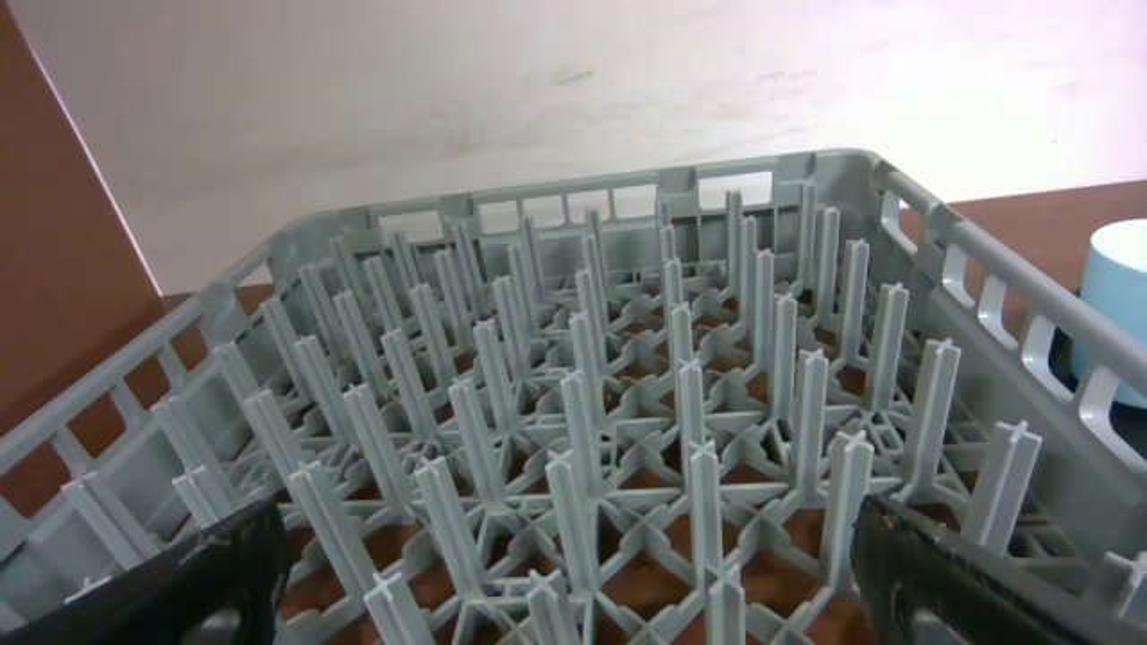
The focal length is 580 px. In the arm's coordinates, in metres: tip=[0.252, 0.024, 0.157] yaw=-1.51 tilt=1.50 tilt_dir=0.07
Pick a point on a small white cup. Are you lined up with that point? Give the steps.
Small white cup: at (1113, 292)
Spot straight below the gripper: below the picture
Gap right in the picture ≈ 0.260 m
Gap up in the picture ≈ 0.195 m
Picture right, in the arm's axes = (cos(yaw), sin(yaw)) = (cos(-1.51), sin(-1.51)) = (0.061, -0.998)
Picture up, in the arm's axes = (-sin(yaw), cos(yaw)) = (0.998, 0.061)
Move = gap right × picture right + gap up × picture up = 0.260 × (0.061, -0.998) + 0.195 × (0.998, 0.061) = (0.210, -0.248) m
New position = tip + move = (0.252, 0.024) + (0.210, -0.248) = (0.462, -0.224) m
Distance to move = √(0.210² + (-0.248)²) = 0.325 m
Lined up (within 0.02 m)? 0.325 ≥ 0.02, so no
